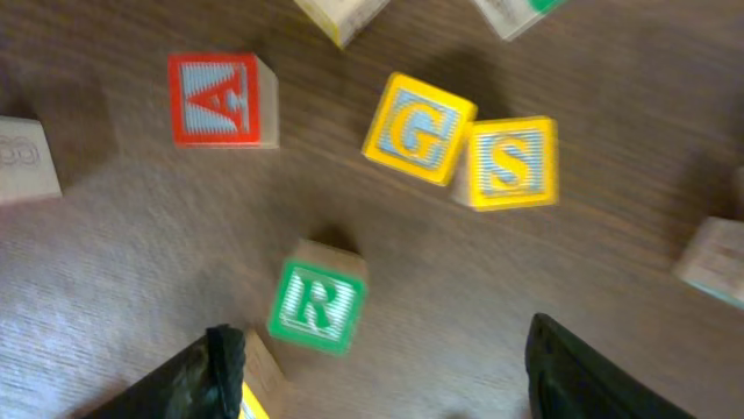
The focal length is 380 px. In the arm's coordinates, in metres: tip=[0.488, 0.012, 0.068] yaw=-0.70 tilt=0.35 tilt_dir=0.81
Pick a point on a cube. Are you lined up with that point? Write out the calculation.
Cube: at (321, 292)
Where the gripper would land: (366, 289)
Error right in the picture ≈ -0.016 m
Error up in the picture ≈ -0.001 m
Picture right, in the arm's axes = (cos(yaw), sin(yaw)) = (cos(-0.70), sin(-0.70)) = (0.765, -0.644)
Picture up, in the arm's axes = (-sin(yaw), cos(yaw)) = (0.644, 0.765)
Move = error right · picture right + error up · picture up = -0.016 · (0.765, -0.644) + (-0.001) · (0.644, 0.765) = (-0.013, 0.010) m
New position = tip + move = (0.488, 0.012) + (-0.013, 0.010) = (0.475, 0.022) m
Length of the move = √((-0.013)² + 0.010²) = 0.016 m
Lined up (within 0.02 m)? 0.016 < 0.02, so yes
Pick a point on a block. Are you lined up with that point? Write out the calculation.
Block: at (223, 83)
Where the gripper would land: (366, 289)
Error right in the picture ≈ -0.049 m
Error up in the picture ≈ 0.072 m
Picture right, in the arm's axes = (cos(yaw), sin(yaw)) = (cos(-0.70), sin(-0.70)) = (0.765, -0.644)
Picture up, in the arm's axes = (-sin(yaw), cos(yaw)) = (0.644, 0.765)
Move = error right · picture right + error up · picture up = -0.049 · (0.765, -0.644) + 0.072 · (0.644, 0.765) = (0.009, 0.087) m
New position = tip + move = (0.488, 0.012) + (0.009, 0.087) = (0.497, 0.099) m
Length of the move = √(0.009² + 0.087²) = 0.087 m
Lined up (within 0.02 m)? 0.087 ≥ 0.02, so no
